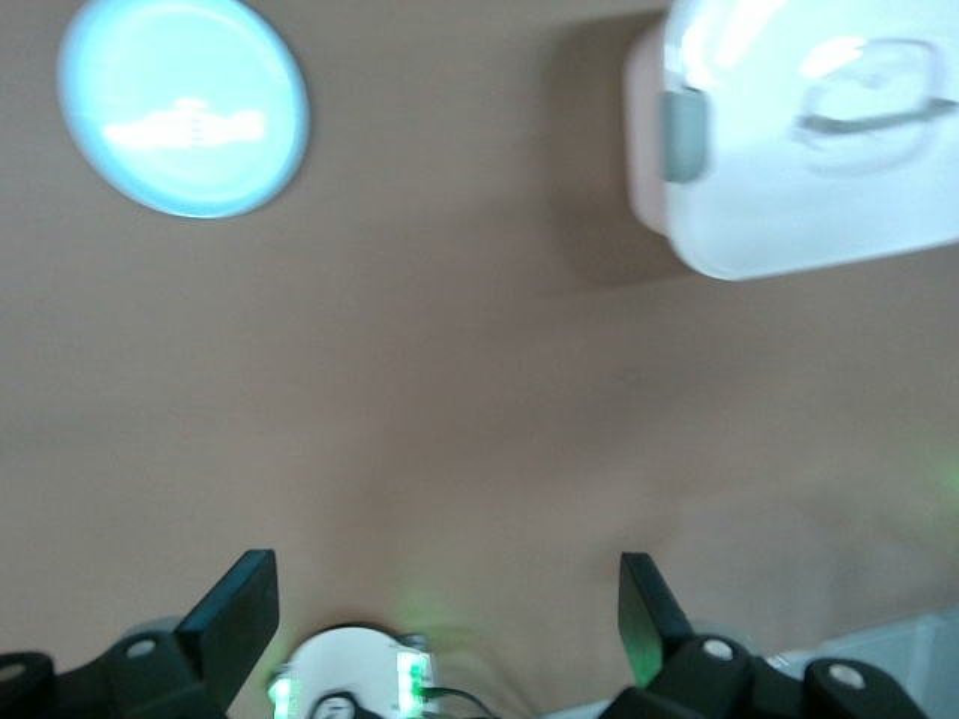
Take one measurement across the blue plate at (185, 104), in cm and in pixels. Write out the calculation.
Physical span ≈ 19.8 cm
Edge pixels: (62, 108), (307, 108)
Span in the image = 307 - 62 = 245 px
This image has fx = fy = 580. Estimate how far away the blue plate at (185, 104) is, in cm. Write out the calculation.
Distance = focal length * physical span / span in the image = 580 * 19.8 / 245 = 46.9 cm
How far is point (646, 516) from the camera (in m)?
0.749
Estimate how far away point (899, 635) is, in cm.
92.5
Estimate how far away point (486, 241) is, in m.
0.594
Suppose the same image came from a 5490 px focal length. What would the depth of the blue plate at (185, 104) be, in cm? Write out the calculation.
Distance = focal length * physical span / span in the image = 5490 * 19.8 / 245 = 443.7 cm
